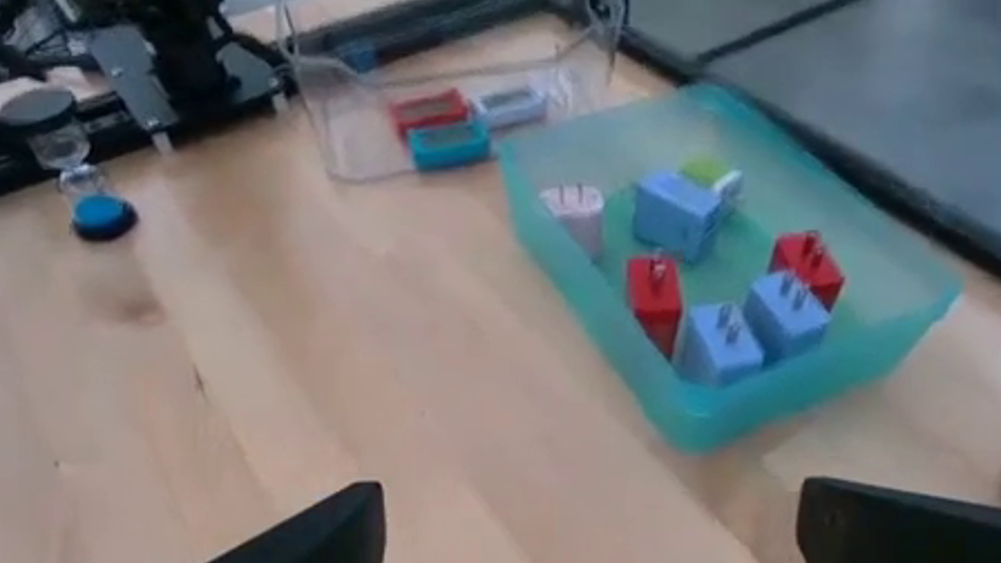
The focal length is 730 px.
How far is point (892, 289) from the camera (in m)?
0.444
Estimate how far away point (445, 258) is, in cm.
52.3
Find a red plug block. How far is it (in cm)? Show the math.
Location: (801, 258)
Edge pixels: (777, 240), (844, 285)
Size in pixels = sqrt((844 - 777)^2 + (285 - 240)^2) = 81 px
Actual size ≈ 4.8 cm
Distance from the camera = focal length * actual size / size in pixels = 730 * 4.8 / 81 = 43.3 cm
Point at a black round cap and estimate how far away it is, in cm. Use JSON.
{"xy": [41, 110], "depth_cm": 47.9}
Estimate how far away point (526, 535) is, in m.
0.384
